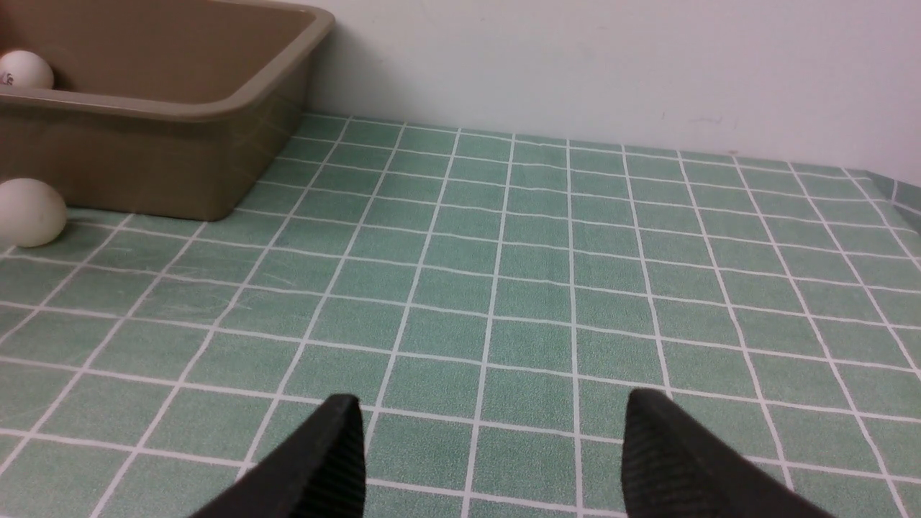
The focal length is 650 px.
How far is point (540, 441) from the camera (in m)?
0.300
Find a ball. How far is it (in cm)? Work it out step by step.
Location: (33, 209)
Edge pixels: (33, 179), (33, 246)
Size in the image = 246 - 179 = 67 px
True size ≈ 3.9 cm
Depth = focal length · true size / size in the image = 650 · 3.9 / 67 = 37.8 cm
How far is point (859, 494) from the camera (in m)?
0.290
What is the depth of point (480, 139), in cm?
56.3
